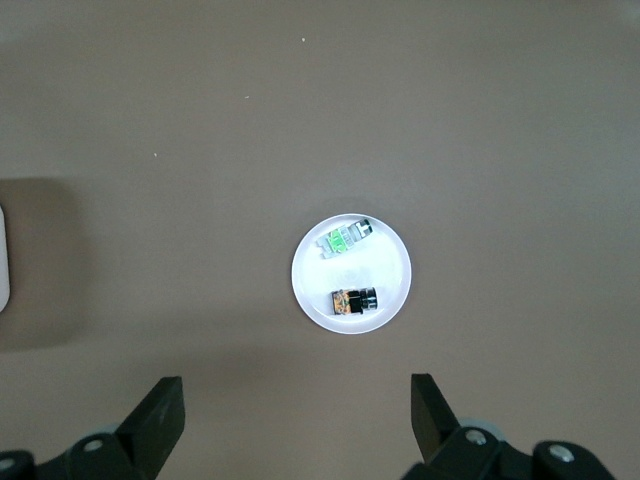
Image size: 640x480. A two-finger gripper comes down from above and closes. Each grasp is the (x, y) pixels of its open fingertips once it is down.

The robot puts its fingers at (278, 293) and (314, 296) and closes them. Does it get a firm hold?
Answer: No

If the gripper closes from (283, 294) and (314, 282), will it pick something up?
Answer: Yes

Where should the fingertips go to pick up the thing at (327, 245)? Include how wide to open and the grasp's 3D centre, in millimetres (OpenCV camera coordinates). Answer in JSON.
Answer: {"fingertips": [[332, 261], [362, 211]], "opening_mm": 90, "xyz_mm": [39, -8, 603]}

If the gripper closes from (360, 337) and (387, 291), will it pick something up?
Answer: No

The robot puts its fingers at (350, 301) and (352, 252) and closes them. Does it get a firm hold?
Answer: No

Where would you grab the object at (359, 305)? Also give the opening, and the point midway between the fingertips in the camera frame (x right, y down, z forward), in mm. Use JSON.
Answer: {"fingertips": [[351, 283], [354, 317]], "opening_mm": 54, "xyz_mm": [48, 92, 603]}

